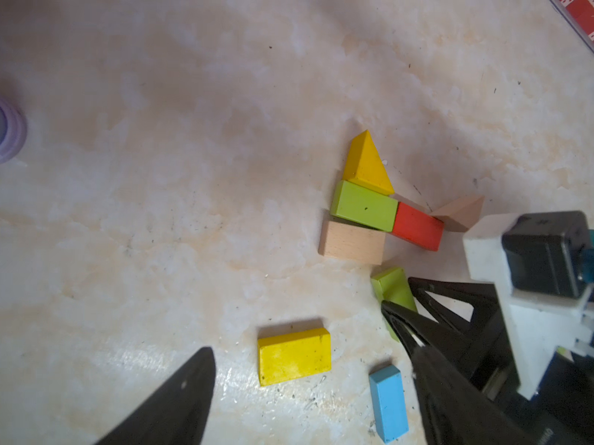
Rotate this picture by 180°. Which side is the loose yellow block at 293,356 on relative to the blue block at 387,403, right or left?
right

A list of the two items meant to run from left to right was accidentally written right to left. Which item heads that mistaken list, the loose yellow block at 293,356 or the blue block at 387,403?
the blue block

